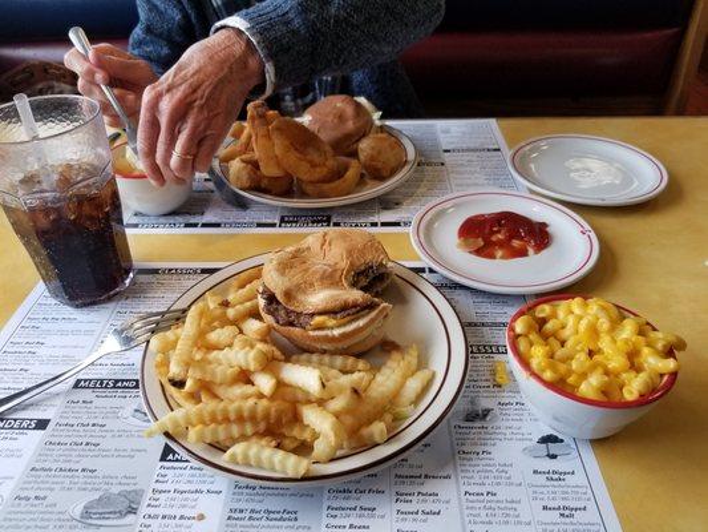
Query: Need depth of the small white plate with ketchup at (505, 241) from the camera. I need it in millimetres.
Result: About 861 millimetres.
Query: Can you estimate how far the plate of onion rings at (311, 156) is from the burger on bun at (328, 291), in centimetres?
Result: About 25.3 centimetres.
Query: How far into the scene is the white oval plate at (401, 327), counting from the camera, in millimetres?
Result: About 761 millimetres.
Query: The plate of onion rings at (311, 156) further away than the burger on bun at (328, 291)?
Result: Yes.
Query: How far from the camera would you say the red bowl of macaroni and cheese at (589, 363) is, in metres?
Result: About 0.650 metres.
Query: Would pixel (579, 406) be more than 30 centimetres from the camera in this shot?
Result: Yes.
